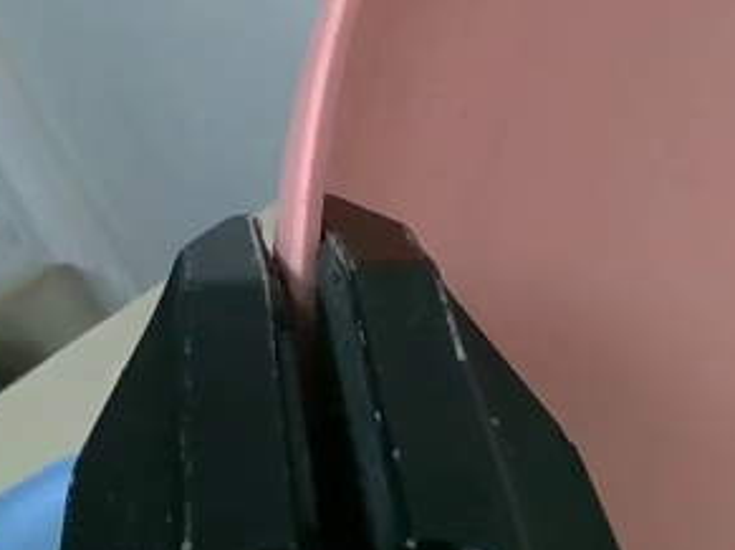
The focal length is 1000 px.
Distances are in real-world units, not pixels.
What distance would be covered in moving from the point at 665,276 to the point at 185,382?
8.9 cm

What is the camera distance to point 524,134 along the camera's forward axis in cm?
12.8

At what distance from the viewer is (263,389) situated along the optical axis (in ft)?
0.221

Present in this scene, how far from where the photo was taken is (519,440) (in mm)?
69

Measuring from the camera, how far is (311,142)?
86mm

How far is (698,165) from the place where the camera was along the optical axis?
0.145 metres

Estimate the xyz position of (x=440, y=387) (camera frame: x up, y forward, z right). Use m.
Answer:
(-0.007, 0.070, 0.005)

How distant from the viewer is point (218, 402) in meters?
0.067

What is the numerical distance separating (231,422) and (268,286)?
1.4 cm

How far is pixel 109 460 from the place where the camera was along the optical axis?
6.5 centimetres

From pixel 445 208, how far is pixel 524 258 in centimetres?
1.4

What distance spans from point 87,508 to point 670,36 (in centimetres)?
11.0

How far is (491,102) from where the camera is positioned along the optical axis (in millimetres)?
124

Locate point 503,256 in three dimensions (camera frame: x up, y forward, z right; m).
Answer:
(0.003, 0.126, 0.016)

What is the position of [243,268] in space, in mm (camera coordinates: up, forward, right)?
(0, 77, -10)

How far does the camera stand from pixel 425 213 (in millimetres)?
117

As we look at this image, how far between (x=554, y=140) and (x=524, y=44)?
0.013 metres
